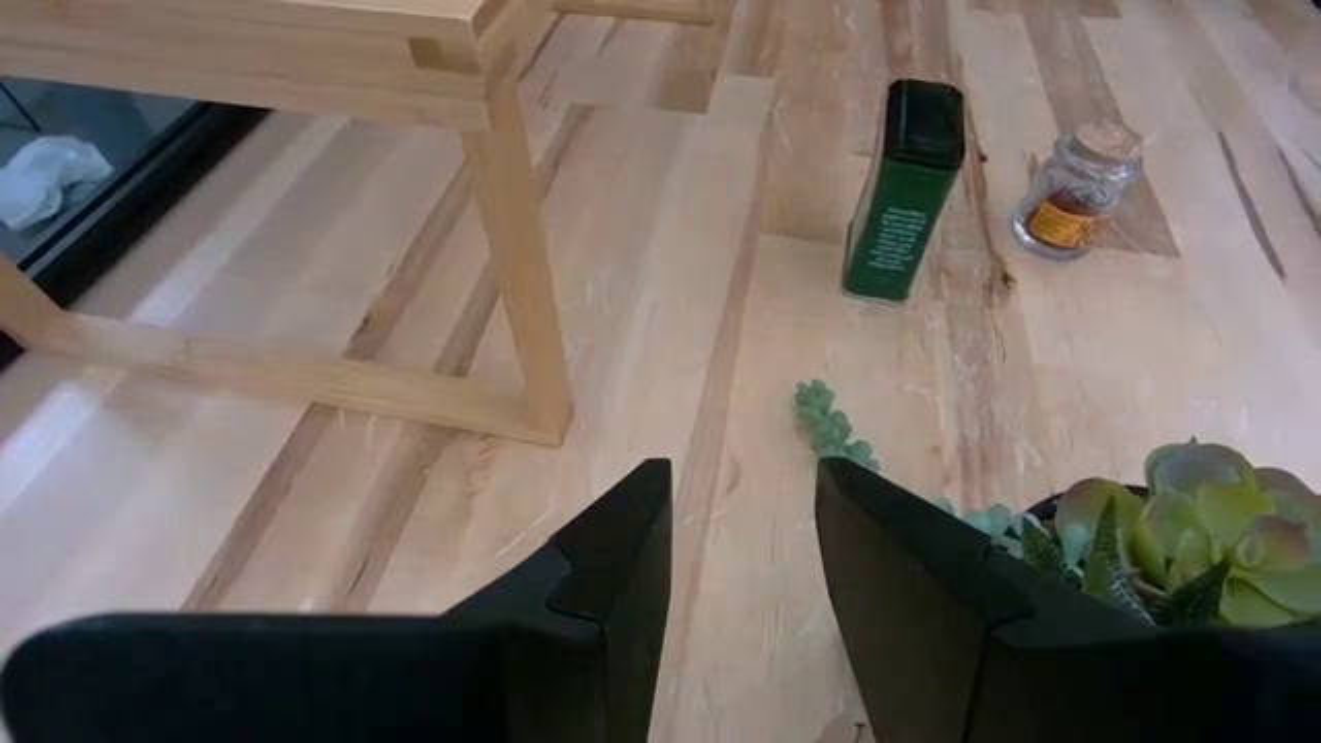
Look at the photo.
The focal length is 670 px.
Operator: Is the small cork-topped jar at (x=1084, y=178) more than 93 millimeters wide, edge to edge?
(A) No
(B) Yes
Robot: A
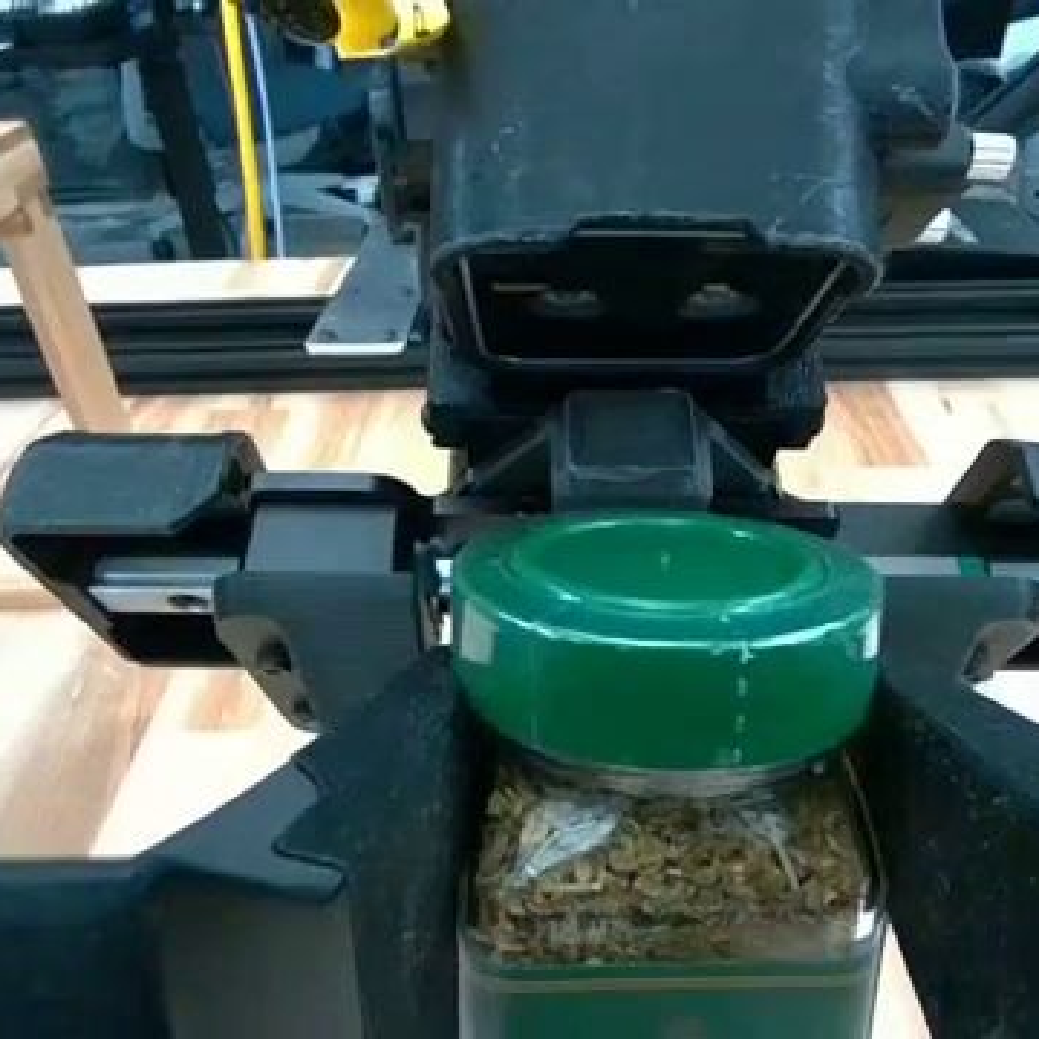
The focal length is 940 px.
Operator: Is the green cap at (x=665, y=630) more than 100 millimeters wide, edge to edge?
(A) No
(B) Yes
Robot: A
